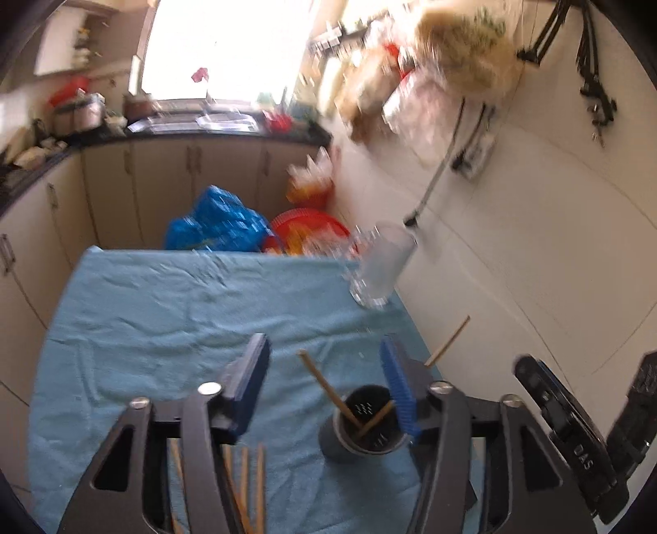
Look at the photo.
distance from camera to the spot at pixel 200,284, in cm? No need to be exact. 41 cm
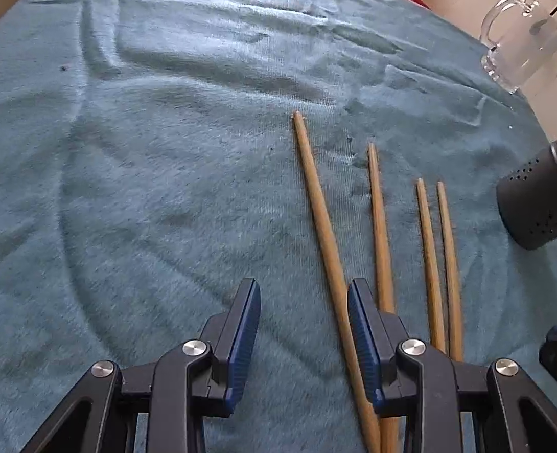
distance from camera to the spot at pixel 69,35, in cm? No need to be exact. 16 cm
